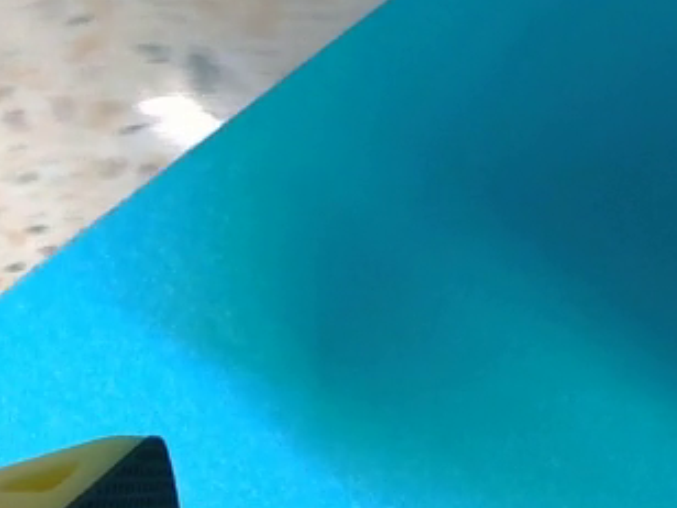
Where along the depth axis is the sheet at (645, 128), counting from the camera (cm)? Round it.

8 cm

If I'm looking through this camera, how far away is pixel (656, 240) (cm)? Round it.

8 cm

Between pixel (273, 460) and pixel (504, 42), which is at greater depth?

Pixel (273, 460)

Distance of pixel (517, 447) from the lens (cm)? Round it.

10 cm

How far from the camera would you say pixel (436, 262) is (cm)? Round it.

10 cm

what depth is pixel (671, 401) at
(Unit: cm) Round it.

9 cm

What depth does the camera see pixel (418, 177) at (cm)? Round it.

9 cm

